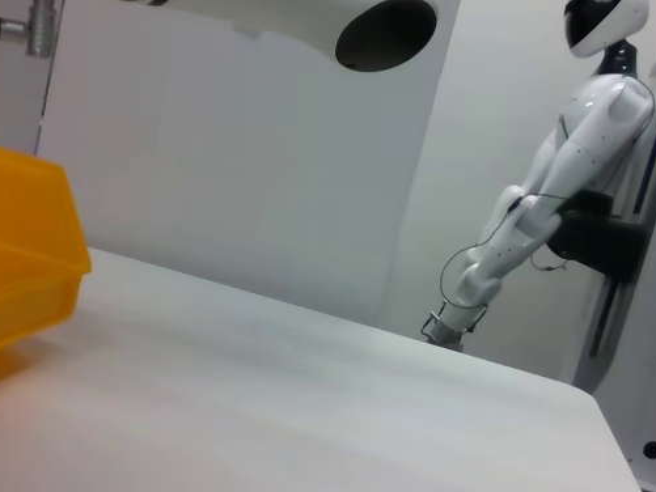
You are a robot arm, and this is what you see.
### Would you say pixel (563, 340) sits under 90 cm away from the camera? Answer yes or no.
No

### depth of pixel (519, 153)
Around 235.2 cm

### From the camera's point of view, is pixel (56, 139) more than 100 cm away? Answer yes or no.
No

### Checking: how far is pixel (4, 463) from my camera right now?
Around 37.5 cm

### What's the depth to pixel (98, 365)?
Around 51.7 cm

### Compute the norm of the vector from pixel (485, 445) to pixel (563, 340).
Around 188.1 cm

